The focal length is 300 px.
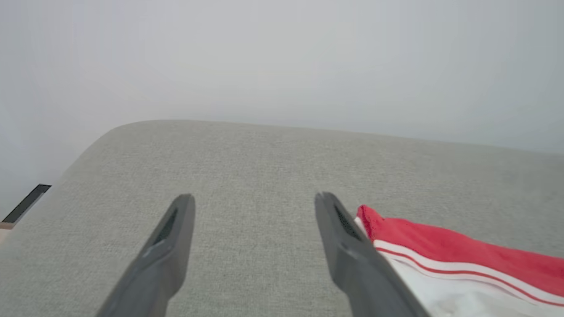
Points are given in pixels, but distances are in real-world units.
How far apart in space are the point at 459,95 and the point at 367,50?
0.666ft

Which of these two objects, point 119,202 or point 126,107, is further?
point 126,107

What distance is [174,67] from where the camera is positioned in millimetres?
555

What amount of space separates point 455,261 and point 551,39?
0.51m

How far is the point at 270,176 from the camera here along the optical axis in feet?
1.08

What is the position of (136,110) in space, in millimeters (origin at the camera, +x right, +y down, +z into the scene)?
(-308, -102, 612)

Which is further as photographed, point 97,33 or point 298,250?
point 97,33

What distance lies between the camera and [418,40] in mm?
527

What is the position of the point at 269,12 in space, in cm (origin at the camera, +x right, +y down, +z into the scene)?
(-2.3, -24.5, 49.9)

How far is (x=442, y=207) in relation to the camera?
0.30 m

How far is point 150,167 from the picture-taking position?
13.37 inches

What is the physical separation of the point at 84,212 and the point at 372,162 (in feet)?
1.02

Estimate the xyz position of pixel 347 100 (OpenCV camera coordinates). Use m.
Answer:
(0.125, -0.113, 0.594)

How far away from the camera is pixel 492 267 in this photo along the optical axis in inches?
9.74

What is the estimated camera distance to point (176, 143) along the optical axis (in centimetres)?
38.0

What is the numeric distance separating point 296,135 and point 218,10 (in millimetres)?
271

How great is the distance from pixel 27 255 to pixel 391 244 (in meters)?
0.31

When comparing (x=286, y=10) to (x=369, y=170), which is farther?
(x=286, y=10)

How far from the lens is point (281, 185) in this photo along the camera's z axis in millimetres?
318

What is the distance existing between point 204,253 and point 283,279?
69mm

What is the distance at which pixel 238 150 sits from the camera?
0.37 metres
